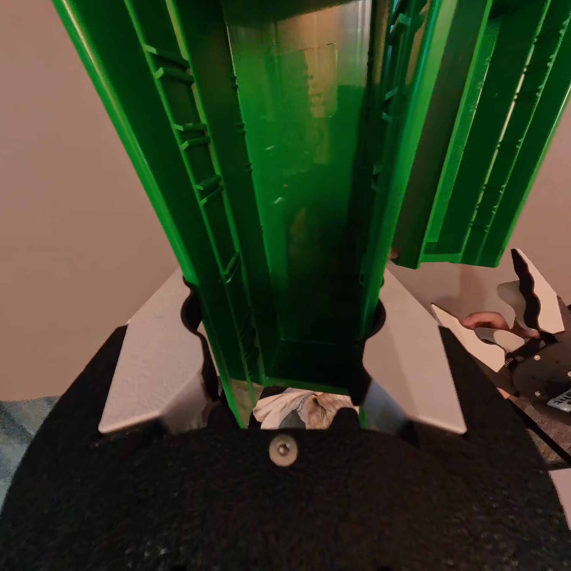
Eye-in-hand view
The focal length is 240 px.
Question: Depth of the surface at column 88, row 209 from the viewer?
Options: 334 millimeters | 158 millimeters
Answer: 334 millimeters

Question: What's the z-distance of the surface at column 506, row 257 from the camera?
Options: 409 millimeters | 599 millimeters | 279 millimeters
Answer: 409 millimeters

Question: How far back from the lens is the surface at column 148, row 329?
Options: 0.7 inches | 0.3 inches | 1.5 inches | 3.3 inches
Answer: 3.3 inches

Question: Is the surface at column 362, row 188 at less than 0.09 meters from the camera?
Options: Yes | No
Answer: No

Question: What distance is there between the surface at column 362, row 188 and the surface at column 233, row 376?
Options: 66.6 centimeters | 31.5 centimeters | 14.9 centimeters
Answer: 14.9 centimeters

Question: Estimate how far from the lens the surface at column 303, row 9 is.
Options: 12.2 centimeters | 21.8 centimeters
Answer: 12.2 centimeters

